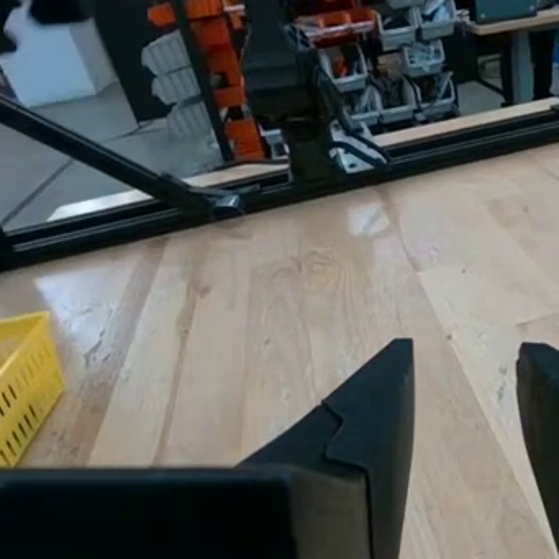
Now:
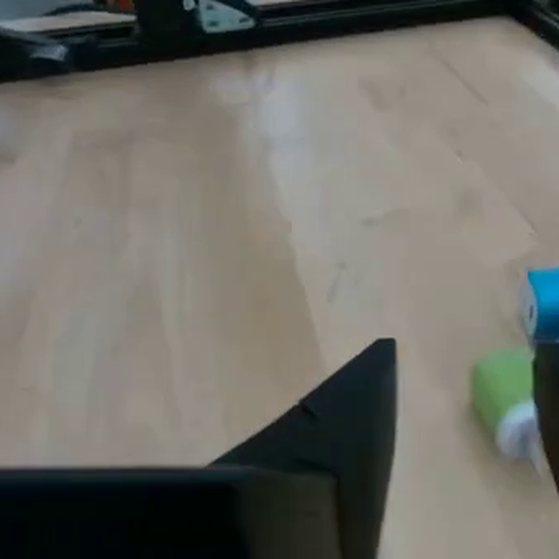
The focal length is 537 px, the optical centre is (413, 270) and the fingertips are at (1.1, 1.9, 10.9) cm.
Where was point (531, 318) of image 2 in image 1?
out of view
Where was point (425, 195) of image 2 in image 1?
out of view
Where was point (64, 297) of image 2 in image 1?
[268, 406]
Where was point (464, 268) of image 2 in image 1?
out of view
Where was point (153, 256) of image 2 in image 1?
[334, 369]
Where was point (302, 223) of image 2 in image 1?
[460, 332]
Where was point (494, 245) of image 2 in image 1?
out of view
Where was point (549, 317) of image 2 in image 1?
out of view
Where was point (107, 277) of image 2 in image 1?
[300, 388]
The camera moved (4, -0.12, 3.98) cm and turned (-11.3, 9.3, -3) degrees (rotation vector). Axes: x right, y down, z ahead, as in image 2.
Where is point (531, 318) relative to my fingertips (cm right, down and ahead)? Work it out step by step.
Match in image 1: out of view, so can't triangulate
Depth ≈ 25.3 cm
Right of the camera = (x - centre x) * depth / focal length = (531 - 413) * 25.3 / 537 = 5.6 cm
Down from the camera = (y - centre y) * depth / focal length = (318 - 270) * 25.3 / 537 = 2.3 cm
Offset = (right, down, depth) - fingertips = (5.6, 2.3, 25.3) - (1.1, 1.9, 10.9) = (4.5, 0.4, 14.4) cm
Between the fingers? no
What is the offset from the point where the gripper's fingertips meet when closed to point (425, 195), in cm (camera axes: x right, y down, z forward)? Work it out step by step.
Match in image 1: out of view, so can't triangulate
Depth ≈ 35.3 cm
Right of the camera = (x - centre x) * depth / focal length = (425 - 413) * 35.3 / 537 = 0.8 cm
Down from the camera = (y - centre y) * depth / focal length = (195 - 270) * 35.3 / 537 = -4.9 cm
Offset = (right, down, depth) - fingertips = (0.8, -4.9, 35.3) - (1.1, 1.9, 10.9) = (-0.3, -6.8, 24.4) cm
Between the fingers? no
